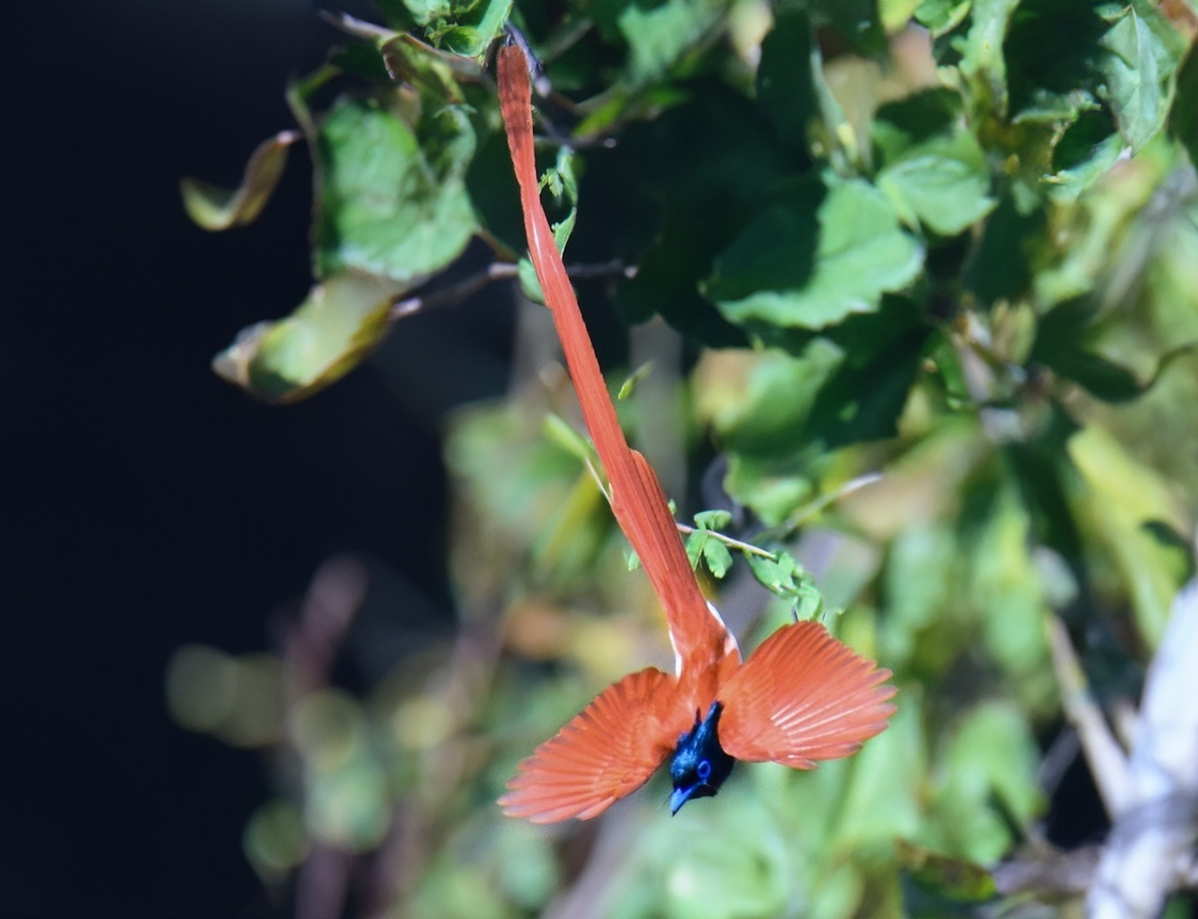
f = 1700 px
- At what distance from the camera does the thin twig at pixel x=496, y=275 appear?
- ~61.2 centimeters.
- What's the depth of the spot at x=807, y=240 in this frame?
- ~61.3 centimeters.
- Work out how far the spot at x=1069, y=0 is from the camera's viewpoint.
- ~53.9 centimeters.
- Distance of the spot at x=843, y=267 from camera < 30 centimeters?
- No.
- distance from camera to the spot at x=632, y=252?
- ~63.6 centimeters.
